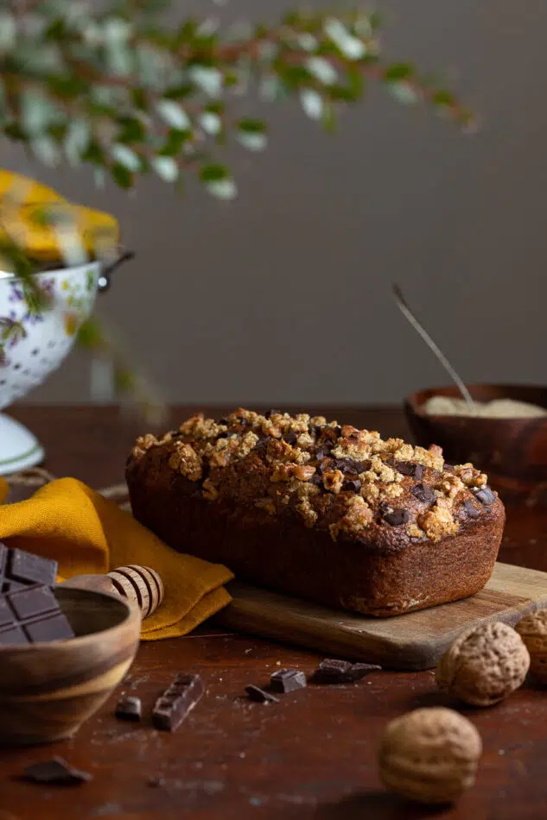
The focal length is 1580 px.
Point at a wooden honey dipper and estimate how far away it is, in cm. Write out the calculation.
Location: (126, 585)
Opposite edges: (63, 581), (163, 592)
Apparent size = √((163 - 63)² + (592 - 581)²) = 101 px
True size ≈ 5.0 cm
Distance from the camera = focal length · true size / apparent size = 1580 · 5.0 / 101 = 78.2 cm
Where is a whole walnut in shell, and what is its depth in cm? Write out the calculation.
Location: (429, 755)
Opposite edges: (379, 766), (481, 743)
Apparent size = √((481 - 379)² + (766 - 743)²) = 105 px
True size ≈ 3.9 cm
Distance from the camera = focal length · true size / apparent size = 1580 · 3.9 / 105 = 58.7 cm
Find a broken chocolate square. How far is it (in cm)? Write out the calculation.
Location: (341, 671)
Opposite edges: (314, 673), (381, 667)
Apparent size = √((381 - 314)² + (673 - 667)²) = 67 px
True size ≈ 3.1 cm
Distance from the camera = focal length · true size / apparent size = 1580 · 3.1 / 67 = 73.1 cm
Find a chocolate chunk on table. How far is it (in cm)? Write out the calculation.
Location: (56, 772)
Opposite edges: (24, 770), (92, 776)
Apparent size = √((92 - 24)² + (776 - 770)²) = 68 px
True size ≈ 2.7 cm
Distance from the camera = focal length · true size / apparent size = 1580 · 2.7 / 68 = 62.7 cm
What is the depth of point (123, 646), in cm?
62.9
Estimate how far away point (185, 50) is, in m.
0.411
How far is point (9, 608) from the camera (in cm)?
64.4
